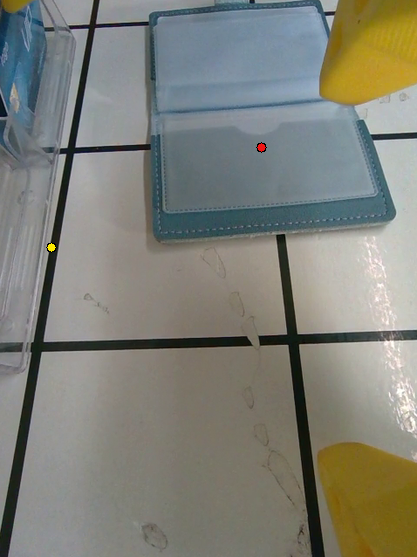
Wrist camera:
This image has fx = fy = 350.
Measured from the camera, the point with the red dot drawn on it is 16cm away.
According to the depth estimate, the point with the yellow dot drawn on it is 15cm from the camera.
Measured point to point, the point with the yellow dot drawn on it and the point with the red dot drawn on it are 10cm apart.
